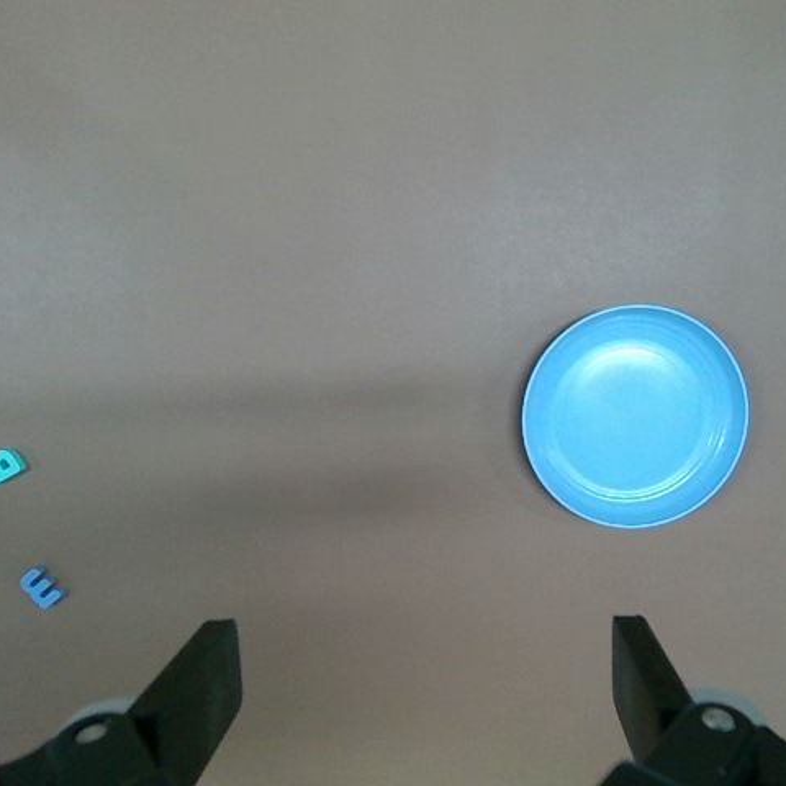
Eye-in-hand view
Prompt: Along the tool's pointing axis, how far past the tip is the blue plate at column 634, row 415? Use millimetres.
Response: ~402 millimeters.

Prompt: Does aligning the hand with the blue plate involve moving right? Return a boolean.
Response: True

